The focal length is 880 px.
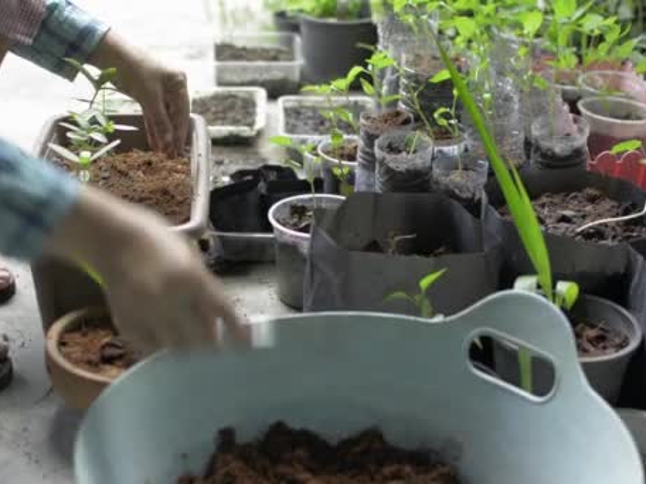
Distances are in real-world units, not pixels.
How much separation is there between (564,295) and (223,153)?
3.99 feet

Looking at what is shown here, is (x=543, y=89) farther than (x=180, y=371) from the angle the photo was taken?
Yes

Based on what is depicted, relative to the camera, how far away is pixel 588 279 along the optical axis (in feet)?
4.08

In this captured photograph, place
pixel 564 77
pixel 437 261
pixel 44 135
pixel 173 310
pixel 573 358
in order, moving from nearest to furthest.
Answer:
pixel 173 310 < pixel 573 358 < pixel 437 261 < pixel 44 135 < pixel 564 77

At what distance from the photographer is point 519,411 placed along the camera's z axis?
95 centimetres

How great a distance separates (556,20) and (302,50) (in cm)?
114

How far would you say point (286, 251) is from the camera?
1.50 meters

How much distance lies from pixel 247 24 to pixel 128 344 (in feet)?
5.98

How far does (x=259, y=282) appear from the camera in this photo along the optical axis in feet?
5.34

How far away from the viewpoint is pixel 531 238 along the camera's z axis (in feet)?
3.33

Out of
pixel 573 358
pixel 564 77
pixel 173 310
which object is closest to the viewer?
pixel 173 310

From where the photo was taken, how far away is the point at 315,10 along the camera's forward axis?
2594 millimetres

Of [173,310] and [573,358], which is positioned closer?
[173,310]

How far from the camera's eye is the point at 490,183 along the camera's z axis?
4.58 feet

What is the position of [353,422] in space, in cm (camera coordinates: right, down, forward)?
(4, 21, 104)

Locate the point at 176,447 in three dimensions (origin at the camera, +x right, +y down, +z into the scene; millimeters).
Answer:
(-161, 226, 966)

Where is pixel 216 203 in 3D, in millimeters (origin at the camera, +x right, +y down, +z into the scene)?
(-196, -71, 1611)

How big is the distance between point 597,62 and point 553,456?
1400 millimetres

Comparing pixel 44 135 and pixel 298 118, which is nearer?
pixel 44 135

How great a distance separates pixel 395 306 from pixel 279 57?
1.55 meters

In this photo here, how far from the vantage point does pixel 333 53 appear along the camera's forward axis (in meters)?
2.56

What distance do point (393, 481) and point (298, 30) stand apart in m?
2.12

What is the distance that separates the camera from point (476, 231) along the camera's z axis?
129 cm
